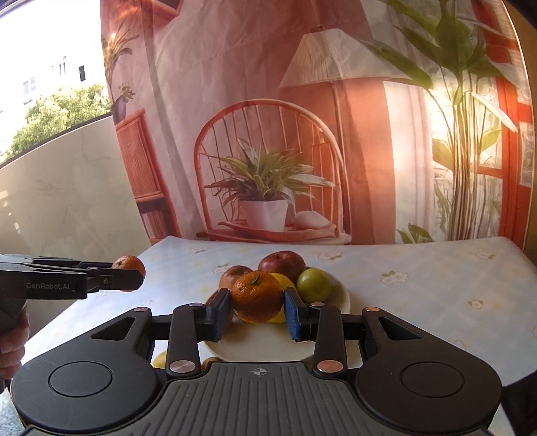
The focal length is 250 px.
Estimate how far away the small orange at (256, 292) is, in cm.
14.7
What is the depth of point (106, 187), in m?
0.942
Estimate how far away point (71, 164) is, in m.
0.826
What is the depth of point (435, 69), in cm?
32.3
